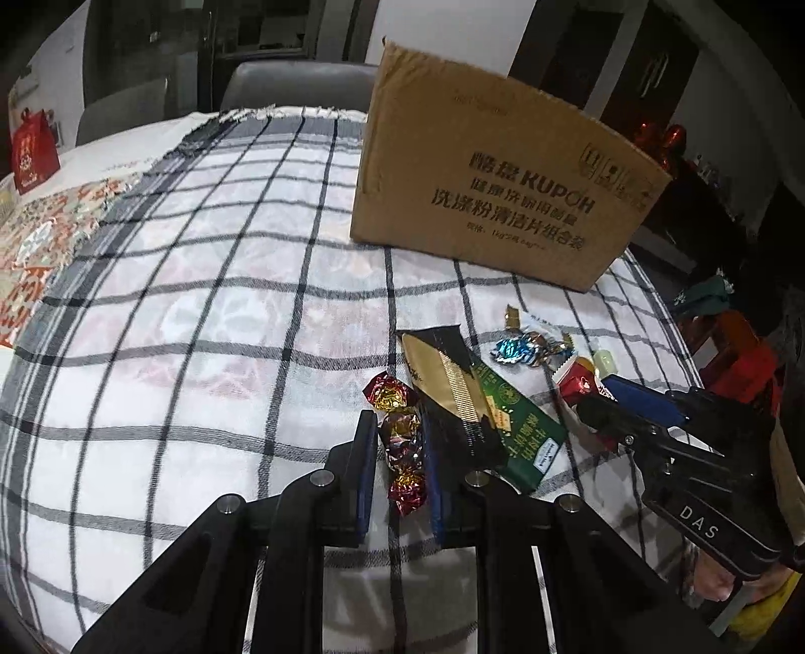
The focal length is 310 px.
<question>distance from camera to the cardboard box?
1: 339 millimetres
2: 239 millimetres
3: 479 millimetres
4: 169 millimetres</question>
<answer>4</answer>
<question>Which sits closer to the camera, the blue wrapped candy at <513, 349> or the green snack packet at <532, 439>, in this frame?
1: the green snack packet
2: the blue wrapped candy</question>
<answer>1</answer>
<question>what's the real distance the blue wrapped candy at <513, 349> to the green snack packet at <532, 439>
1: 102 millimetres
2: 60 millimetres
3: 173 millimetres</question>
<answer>2</answer>
